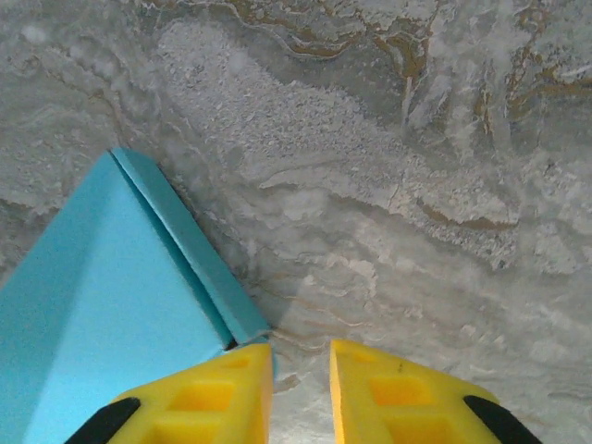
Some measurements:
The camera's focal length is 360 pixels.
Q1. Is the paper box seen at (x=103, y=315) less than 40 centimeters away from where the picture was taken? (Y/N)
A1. Y

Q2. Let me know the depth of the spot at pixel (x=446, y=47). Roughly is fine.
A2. 16 centimeters

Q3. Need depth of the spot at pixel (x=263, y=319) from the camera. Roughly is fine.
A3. 19 centimeters

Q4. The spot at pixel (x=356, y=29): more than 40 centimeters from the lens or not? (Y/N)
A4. N

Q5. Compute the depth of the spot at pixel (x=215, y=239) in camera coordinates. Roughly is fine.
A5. 20 centimeters

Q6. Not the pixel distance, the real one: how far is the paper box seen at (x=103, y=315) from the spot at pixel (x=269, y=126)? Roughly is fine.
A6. 14 centimeters

